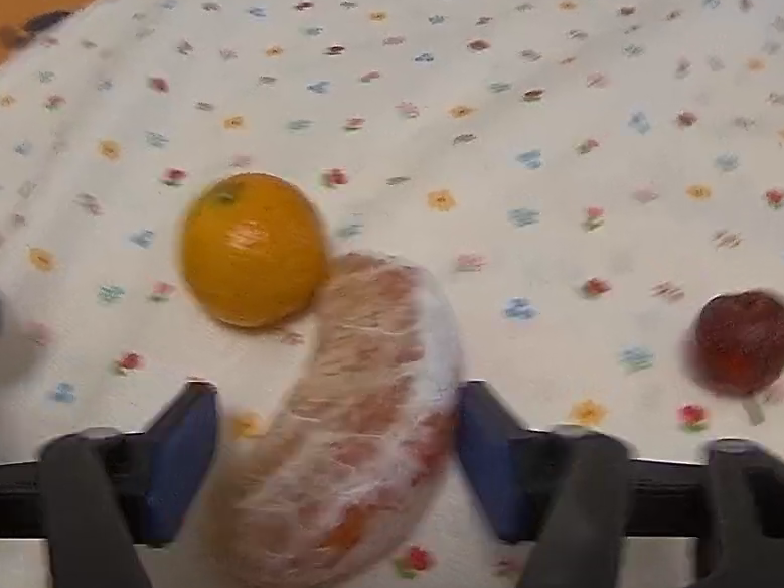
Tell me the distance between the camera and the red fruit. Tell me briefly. Somewhere near 6.0 inches.
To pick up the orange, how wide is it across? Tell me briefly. 1.5 inches, roughly.
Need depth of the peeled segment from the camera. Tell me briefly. About 6.0 inches from the camera.
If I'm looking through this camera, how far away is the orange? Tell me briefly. 7.1 inches.
